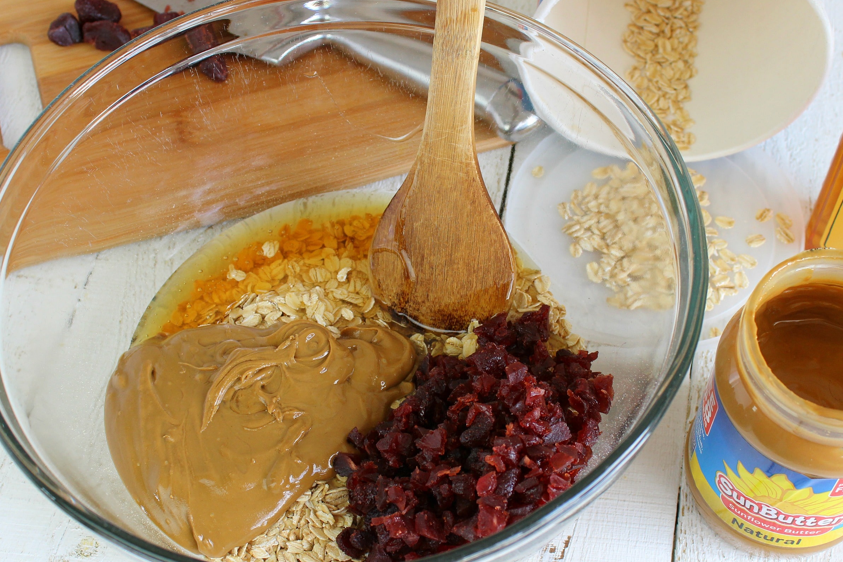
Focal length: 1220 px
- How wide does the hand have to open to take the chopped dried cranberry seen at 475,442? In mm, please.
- 104 millimeters
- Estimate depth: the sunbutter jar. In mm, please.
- 379 millimeters
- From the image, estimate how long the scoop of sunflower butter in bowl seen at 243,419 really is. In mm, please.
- 110 millimeters
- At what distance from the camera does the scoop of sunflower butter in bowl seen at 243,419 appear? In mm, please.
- 421 millimeters
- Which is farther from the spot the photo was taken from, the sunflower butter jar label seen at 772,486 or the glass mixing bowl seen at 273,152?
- The glass mixing bowl
